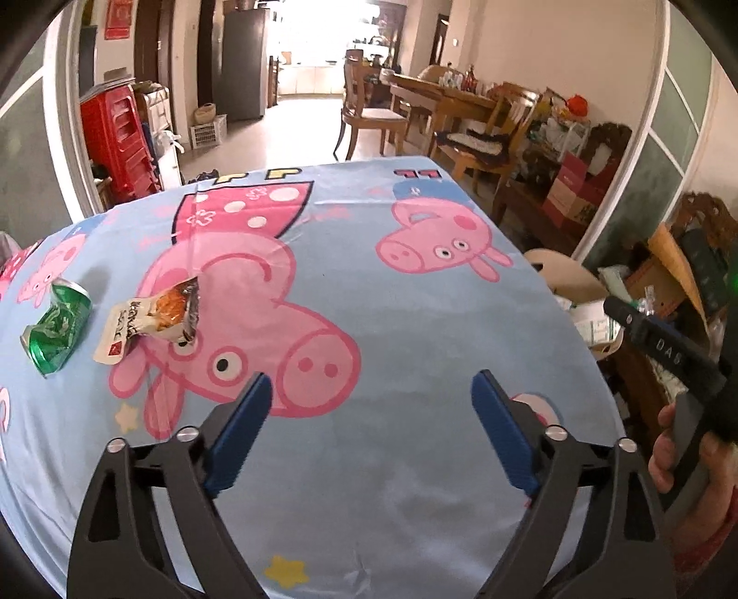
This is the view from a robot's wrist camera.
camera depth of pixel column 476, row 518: 14 cm
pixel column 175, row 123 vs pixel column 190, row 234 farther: pixel column 175, row 123
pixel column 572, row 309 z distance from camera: 35 cm
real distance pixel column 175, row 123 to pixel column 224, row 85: 133 cm
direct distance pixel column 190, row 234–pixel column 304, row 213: 14 cm
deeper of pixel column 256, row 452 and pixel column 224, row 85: pixel column 224, row 85
